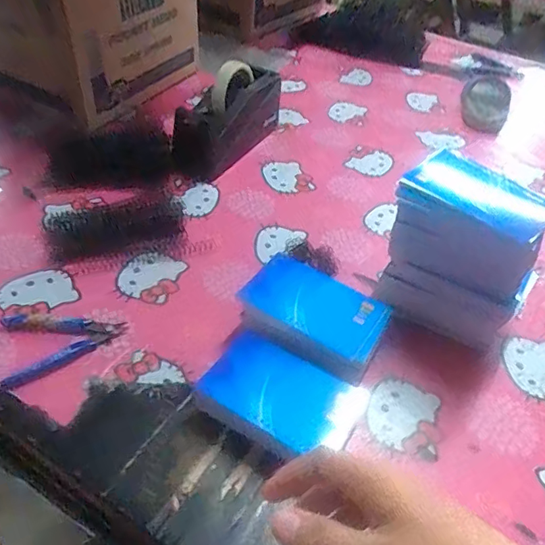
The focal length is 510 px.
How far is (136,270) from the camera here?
60.5cm

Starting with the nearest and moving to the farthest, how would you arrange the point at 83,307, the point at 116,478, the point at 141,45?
1. the point at 116,478
2. the point at 83,307
3. the point at 141,45

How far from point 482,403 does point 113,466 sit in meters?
0.356

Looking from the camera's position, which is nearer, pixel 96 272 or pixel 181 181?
pixel 96 272

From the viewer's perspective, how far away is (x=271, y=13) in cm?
120.5

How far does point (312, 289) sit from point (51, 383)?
0.269 m

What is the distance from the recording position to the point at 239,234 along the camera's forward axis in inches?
26.14

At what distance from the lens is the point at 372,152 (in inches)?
33.35

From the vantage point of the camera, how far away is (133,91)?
0.869 metres

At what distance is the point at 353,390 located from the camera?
479mm

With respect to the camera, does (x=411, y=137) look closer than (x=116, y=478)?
No

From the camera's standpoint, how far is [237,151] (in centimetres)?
78.9

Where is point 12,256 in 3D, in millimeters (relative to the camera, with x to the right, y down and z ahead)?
(-312, -19, 611)

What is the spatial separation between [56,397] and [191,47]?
77.8 centimetres

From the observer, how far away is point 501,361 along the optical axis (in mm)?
548

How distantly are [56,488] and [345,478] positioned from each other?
0.296m

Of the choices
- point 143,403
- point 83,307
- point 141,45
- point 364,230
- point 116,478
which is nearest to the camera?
point 116,478

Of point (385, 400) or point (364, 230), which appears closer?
point (385, 400)

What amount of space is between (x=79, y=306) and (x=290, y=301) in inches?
9.44

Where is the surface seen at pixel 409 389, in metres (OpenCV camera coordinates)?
(0.138, 0.118, 0.515)

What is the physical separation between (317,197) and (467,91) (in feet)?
1.542

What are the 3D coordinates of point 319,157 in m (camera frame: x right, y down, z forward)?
(0.077, -0.187, 0.831)

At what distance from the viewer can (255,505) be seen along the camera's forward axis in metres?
0.418
